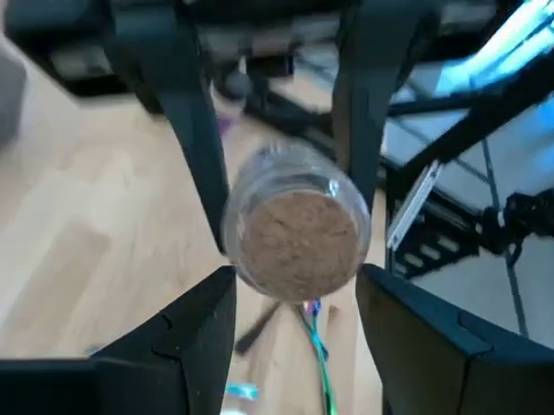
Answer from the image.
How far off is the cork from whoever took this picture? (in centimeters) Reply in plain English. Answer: About 9.1 centimetres.
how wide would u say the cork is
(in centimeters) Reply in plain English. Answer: About 2.8 centimetres across.
